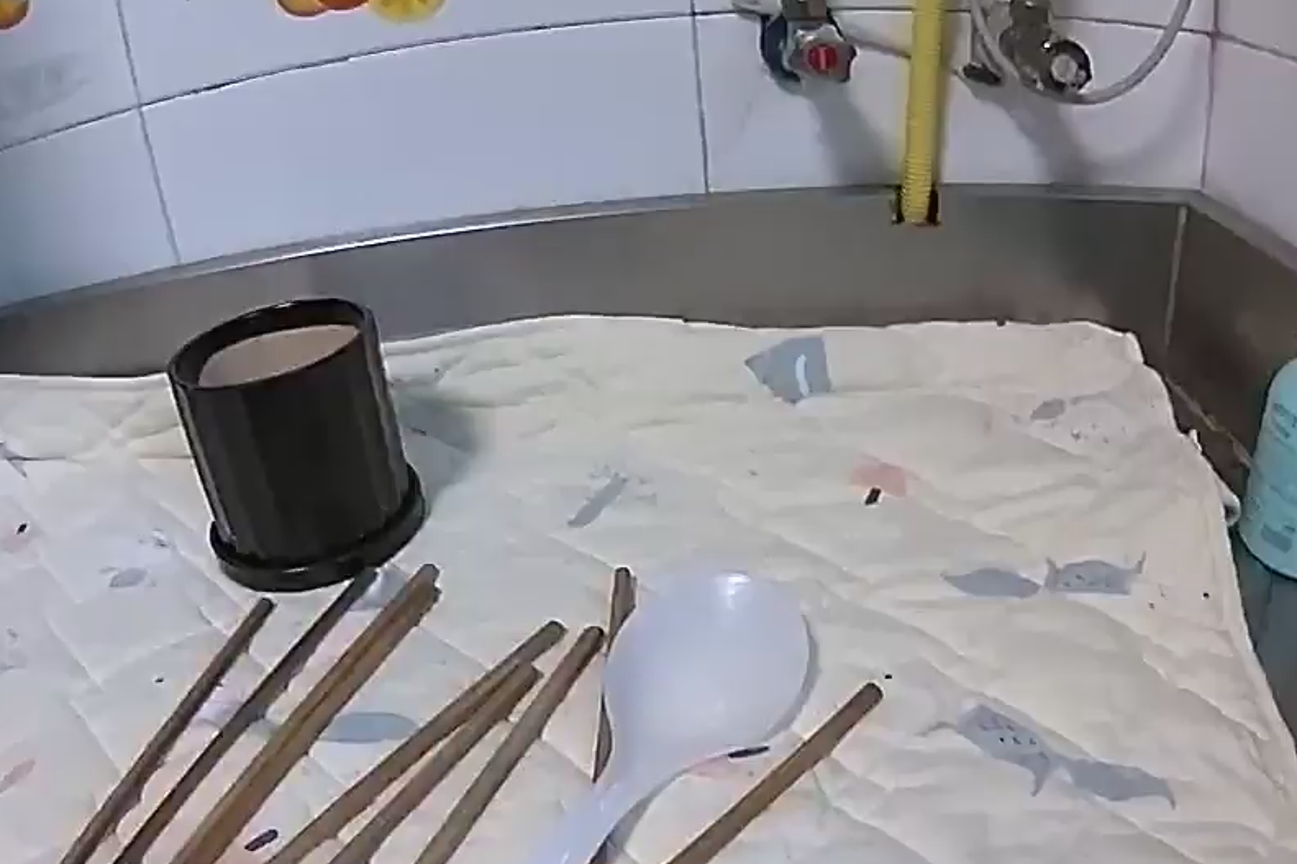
The black holder at (284, 389) has a width of 0.10 m.
The distance from the camera to the white spoon at (704, 677) is 0.38 m.
